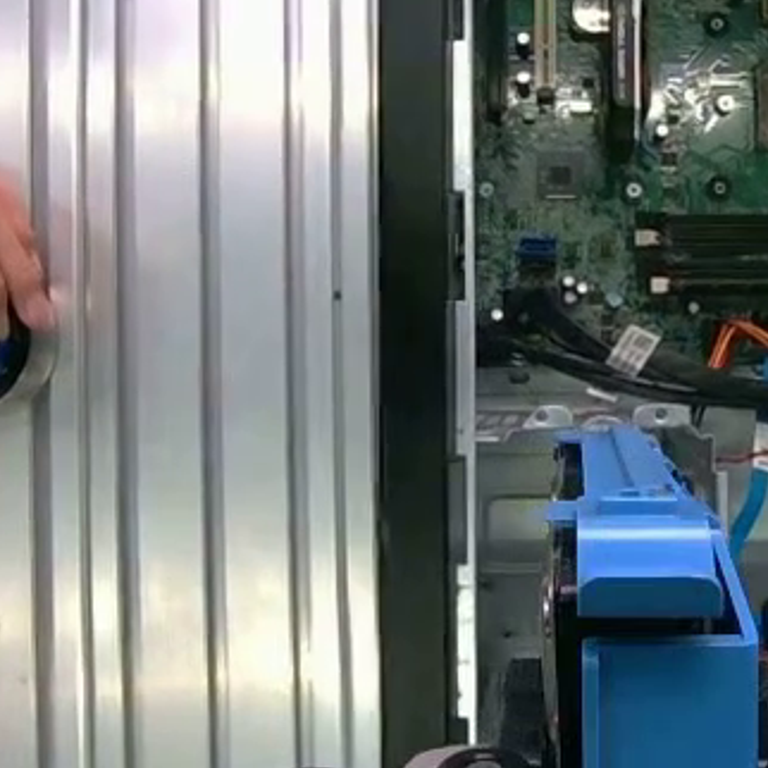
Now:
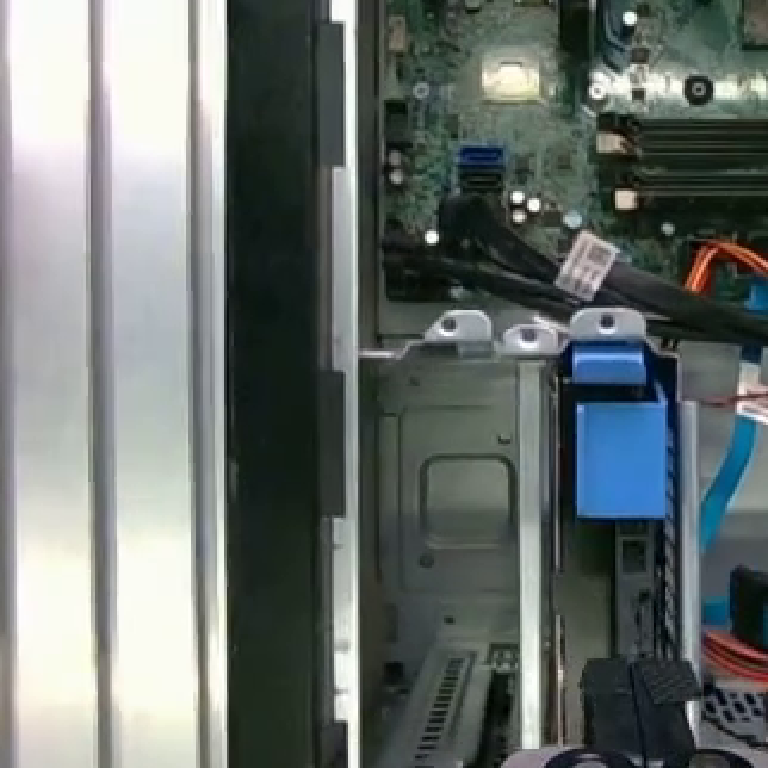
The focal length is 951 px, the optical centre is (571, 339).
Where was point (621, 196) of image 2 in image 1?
[656, 282]
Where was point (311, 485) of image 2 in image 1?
[443, 541]
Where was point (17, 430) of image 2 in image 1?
[140, 473]
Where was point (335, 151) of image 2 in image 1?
[458, 289]
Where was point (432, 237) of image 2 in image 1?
[497, 314]
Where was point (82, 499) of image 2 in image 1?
[195, 532]
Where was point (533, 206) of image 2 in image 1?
[581, 288]
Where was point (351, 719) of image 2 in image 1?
[470, 716]
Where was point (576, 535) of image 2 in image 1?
hidden
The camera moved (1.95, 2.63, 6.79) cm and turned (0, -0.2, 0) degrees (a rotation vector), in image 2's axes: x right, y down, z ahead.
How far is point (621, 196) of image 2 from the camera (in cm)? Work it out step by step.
Same point in image 1: (656, 282)
Lens distortion: small
Corrected for the turn = (656, 282) rotated by (0, 0.2, 0) degrees = (659, 282)
Parallax in y = 282 - 196 = 86 px
Pixels from centre = 282 - 339 = -57 px
Depth = (focal length * move down - pixels from centre * move ahead) / parallax = (951 * 2.63 - (-57) * 6.79) / 86 = (2501.13 - (-387.03)) / 86 = 2888.16 / 86 = 33.6 cm
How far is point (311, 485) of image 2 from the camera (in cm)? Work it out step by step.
Same point in image 1: (443, 541)
Lens distortion: small
Corrected for the turn = (443, 541) rotated by (0, 0.2, 0) degrees = (446, 541)
Parallax in x = 446 - 311 = 135 px
Pixels from centre = 446 - 571 = -125 px
Depth = (focal length * move right - pixels from centre * move ahead) / parallax = (951 * 1.95 - (-125) * 6.79) / 135 = (1854.45 - (-848.75)) / 135 = 2703.2 / 135 = 20.0 cm
